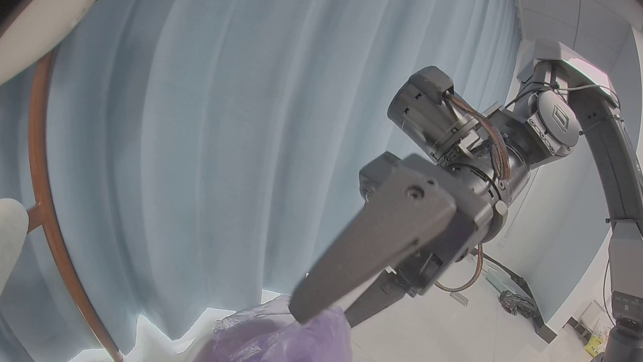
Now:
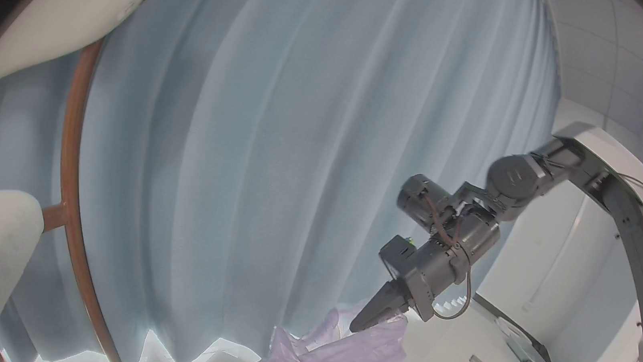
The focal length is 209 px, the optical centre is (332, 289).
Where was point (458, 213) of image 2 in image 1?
moved
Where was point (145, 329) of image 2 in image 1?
[135, 314]
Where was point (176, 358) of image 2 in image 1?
[168, 333]
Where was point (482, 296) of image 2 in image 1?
hidden
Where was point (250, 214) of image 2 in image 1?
[213, 177]
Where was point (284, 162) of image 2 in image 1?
[238, 122]
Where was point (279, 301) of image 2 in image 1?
[256, 257]
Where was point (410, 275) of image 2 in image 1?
moved
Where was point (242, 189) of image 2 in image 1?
[202, 154]
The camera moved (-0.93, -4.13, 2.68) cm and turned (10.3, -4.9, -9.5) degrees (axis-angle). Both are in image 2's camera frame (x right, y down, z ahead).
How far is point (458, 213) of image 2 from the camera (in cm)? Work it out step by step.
In image 1: it moved, so can't triangulate
Depth: about 22.7 cm
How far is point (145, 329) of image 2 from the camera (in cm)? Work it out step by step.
In image 1: (135, 314)
Lens distortion: too large to triangulate
Depth: about 41.9 cm
